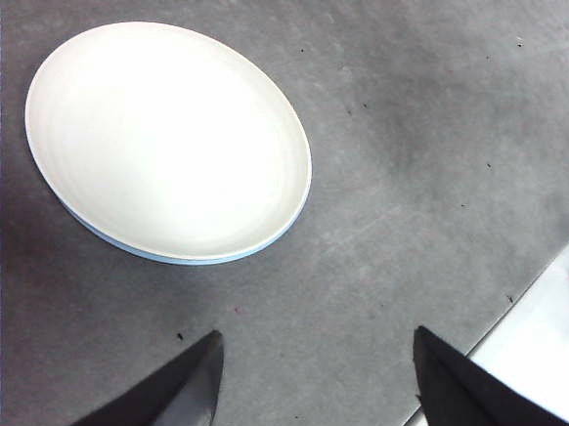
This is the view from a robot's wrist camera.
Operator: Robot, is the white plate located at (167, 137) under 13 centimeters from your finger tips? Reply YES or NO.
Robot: NO
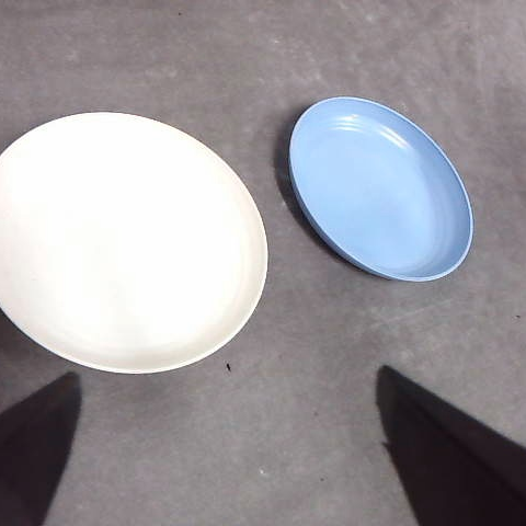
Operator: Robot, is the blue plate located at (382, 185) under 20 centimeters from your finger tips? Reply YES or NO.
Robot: NO
